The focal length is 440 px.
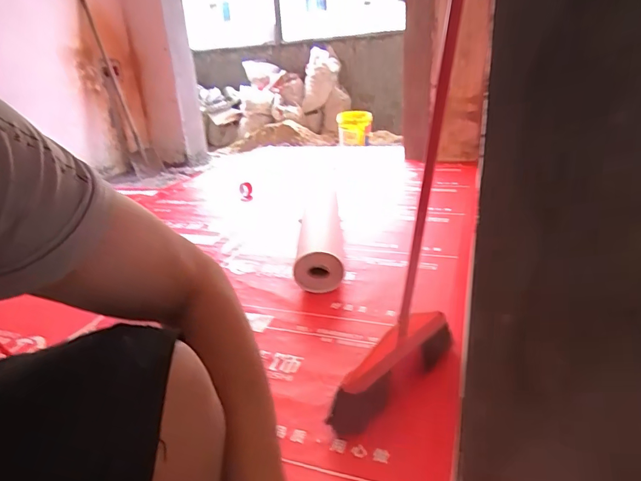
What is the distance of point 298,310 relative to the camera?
133.0 centimetres

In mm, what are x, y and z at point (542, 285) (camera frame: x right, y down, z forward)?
(264, 53, 518)

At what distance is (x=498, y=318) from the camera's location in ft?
1.819

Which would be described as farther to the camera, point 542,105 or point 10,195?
point 542,105

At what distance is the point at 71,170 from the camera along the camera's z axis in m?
0.272

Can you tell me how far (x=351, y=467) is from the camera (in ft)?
2.632

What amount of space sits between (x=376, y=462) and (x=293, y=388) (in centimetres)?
27.2

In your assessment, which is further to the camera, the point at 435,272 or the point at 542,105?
the point at 435,272

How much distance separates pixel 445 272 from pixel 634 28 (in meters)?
1.176

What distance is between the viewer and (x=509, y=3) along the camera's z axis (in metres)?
0.439

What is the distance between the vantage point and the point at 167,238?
35.6cm

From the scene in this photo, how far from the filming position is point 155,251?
1.154 ft

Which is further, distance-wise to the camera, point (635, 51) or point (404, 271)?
point (404, 271)

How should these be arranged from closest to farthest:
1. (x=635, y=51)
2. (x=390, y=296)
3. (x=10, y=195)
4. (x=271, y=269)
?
(x=10, y=195) → (x=635, y=51) → (x=390, y=296) → (x=271, y=269)

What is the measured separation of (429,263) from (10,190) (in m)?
1.443

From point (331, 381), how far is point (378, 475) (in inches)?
10.40

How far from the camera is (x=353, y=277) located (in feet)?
4.919

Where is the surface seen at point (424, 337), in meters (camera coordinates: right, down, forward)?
(0.234, 0.217, 0.977)

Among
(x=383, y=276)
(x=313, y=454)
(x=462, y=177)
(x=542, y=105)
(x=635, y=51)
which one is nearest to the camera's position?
(x=635, y=51)

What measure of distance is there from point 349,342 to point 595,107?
80.9cm

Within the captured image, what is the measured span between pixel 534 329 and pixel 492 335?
0.174 ft

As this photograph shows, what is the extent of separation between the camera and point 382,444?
859 mm

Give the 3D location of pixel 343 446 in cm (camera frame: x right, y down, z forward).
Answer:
(4.5, 40.0, 84.7)
